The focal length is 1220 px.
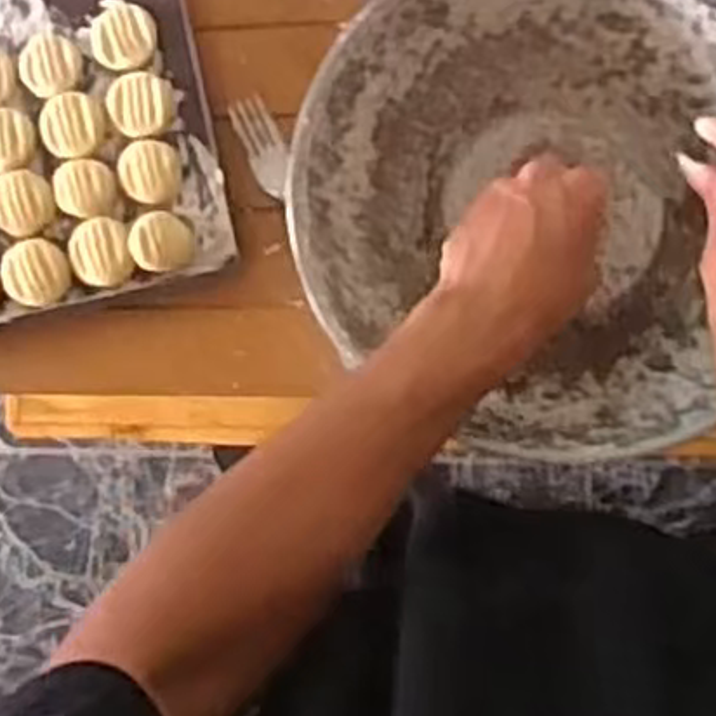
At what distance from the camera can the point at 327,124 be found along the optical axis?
0.647 metres

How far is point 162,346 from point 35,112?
0.543ft

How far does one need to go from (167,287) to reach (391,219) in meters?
0.142

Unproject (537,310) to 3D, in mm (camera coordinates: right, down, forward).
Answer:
(82, -23, 585)

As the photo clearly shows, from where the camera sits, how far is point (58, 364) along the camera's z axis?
0.746 metres

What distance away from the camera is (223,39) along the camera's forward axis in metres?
0.731

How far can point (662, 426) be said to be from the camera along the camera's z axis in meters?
0.631

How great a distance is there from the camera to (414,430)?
55.9 centimetres

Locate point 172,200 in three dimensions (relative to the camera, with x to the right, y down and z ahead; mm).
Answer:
(-112, -95, 722)

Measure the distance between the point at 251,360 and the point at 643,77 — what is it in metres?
0.274

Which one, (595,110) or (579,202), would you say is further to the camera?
(595,110)

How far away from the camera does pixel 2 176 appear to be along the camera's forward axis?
72.4 cm

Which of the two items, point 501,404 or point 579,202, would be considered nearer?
point 579,202

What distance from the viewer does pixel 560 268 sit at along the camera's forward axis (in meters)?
0.591

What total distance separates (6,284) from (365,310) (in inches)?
8.90

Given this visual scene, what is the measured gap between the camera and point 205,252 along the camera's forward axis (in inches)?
28.32

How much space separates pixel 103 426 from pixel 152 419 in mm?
55

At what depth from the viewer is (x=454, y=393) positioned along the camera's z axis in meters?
0.567

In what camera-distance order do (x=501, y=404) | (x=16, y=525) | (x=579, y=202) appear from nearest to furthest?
(x=579, y=202) → (x=501, y=404) → (x=16, y=525)

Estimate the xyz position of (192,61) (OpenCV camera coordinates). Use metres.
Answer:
(-0.100, -0.179, 0.717)

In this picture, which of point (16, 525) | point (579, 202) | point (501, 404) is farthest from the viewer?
point (16, 525)

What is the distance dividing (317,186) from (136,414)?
0.570m
